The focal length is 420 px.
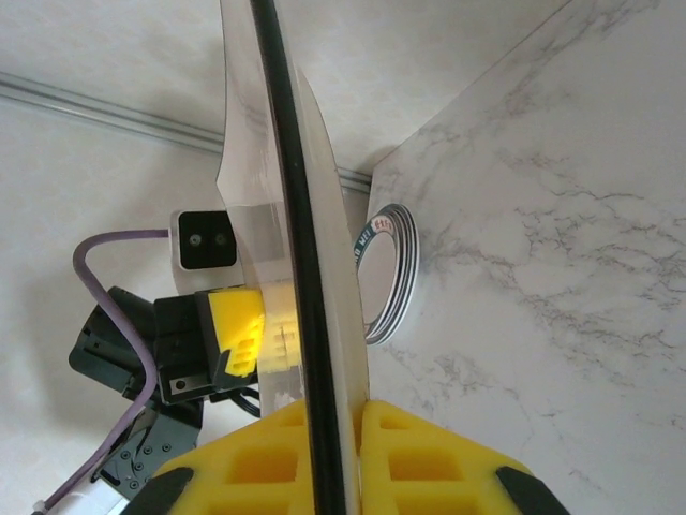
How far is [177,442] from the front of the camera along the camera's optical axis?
1.048ft

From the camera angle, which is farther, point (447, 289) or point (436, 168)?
point (436, 168)

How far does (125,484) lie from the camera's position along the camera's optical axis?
0.312 meters

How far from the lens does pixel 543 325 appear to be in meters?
0.331

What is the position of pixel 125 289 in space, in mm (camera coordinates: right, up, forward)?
(-357, -46, 691)

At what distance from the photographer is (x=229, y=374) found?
0.821 feet

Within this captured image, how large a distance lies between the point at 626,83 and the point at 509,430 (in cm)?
27.9

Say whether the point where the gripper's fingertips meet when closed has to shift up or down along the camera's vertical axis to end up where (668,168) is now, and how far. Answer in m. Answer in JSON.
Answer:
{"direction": "up", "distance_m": 0.093}

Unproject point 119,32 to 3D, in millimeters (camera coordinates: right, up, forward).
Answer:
(-268, 274, 502)

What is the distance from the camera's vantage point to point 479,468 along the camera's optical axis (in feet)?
0.207

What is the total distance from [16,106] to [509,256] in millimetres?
766

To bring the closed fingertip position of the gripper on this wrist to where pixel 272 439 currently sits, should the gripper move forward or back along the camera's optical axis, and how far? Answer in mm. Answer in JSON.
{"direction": "back", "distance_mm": 21}

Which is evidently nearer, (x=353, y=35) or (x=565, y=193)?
(x=565, y=193)

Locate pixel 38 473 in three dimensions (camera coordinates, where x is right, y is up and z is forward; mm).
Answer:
(-440, -307, 604)

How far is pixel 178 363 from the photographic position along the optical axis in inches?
10.61

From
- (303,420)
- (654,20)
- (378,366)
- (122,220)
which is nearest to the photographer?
(303,420)

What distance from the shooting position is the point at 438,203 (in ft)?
1.740

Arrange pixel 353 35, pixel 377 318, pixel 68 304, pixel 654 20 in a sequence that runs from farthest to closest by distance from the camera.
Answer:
pixel 68 304 → pixel 377 318 → pixel 353 35 → pixel 654 20

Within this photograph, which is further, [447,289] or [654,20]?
[447,289]

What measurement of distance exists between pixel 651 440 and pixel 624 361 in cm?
4.6

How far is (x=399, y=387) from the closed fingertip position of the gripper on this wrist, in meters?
0.463

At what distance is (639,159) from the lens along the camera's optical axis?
28.1 cm

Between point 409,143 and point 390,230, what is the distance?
6.52 inches

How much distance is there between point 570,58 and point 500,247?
17.3 centimetres

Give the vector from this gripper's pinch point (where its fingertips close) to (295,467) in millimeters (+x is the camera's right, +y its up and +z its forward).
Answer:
(-8, 2, -24)

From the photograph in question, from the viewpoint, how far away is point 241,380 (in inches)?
10.20

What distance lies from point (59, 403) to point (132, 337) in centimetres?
44.8
